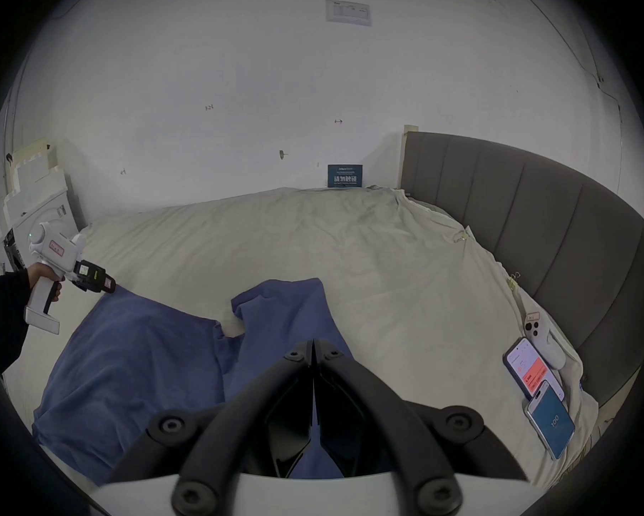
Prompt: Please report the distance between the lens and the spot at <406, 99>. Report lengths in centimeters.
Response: 75.9cm

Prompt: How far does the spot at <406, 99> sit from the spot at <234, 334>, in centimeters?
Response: 117.7cm

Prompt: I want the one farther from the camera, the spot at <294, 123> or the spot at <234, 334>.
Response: The spot at <294, 123>

